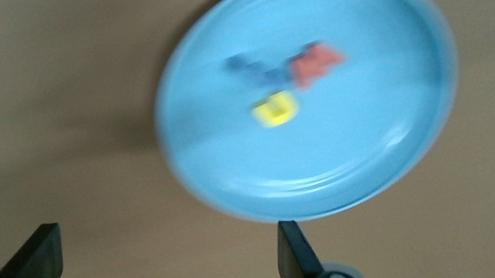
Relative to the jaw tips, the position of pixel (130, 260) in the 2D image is lower.
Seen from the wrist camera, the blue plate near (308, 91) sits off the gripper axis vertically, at 4.9cm up.
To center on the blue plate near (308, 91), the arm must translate right.
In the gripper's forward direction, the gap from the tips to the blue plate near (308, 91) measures 10.7cm.
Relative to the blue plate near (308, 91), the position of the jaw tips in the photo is lower.
